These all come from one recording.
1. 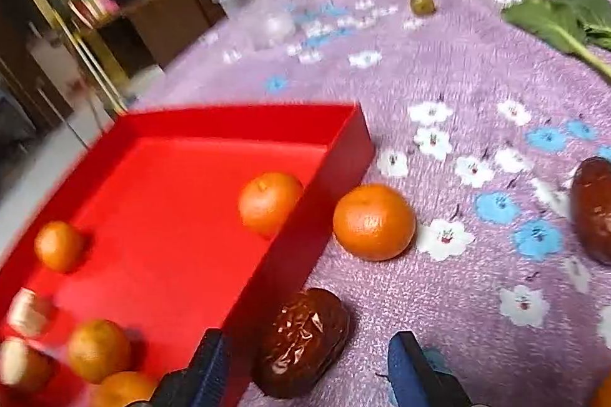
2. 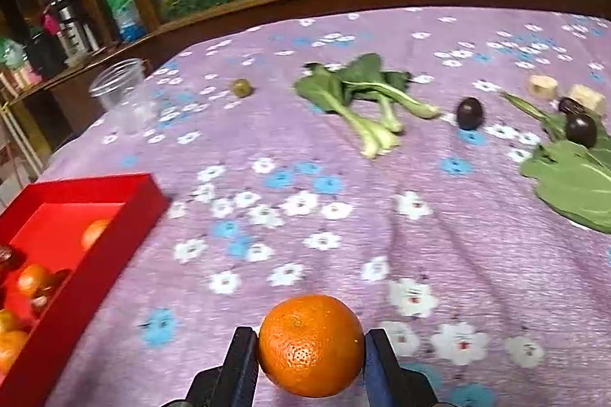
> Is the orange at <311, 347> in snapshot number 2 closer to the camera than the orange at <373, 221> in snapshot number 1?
yes
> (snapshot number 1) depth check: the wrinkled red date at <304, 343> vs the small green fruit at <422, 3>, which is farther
the small green fruit
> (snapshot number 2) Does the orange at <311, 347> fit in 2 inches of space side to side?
yes
